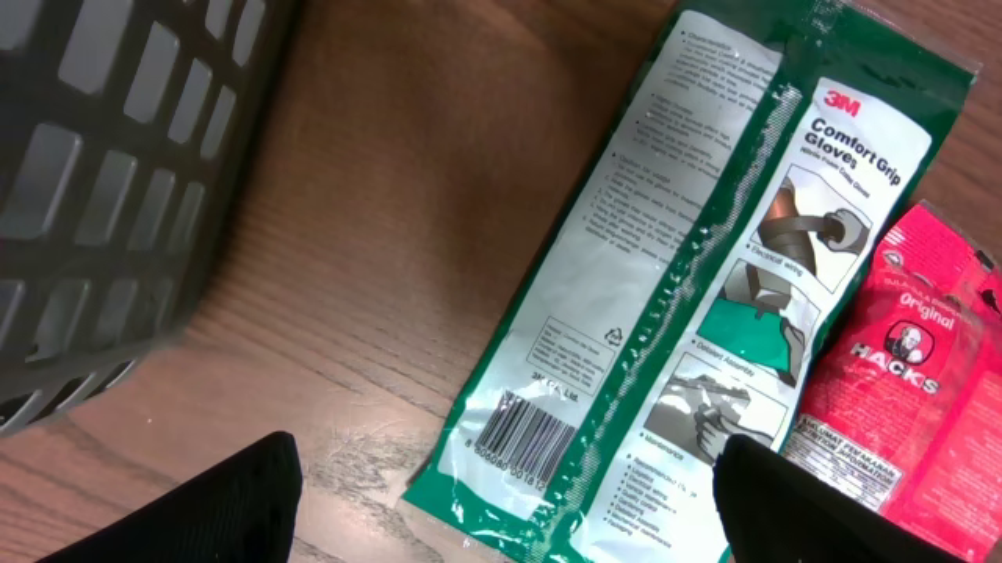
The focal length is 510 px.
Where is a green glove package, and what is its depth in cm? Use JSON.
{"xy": [788, 116], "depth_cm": 22.6}
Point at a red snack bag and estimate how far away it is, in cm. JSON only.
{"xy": [896, 438], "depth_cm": 21.0}
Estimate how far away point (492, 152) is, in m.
0.24
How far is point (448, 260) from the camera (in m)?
0.24
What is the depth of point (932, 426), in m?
0.21
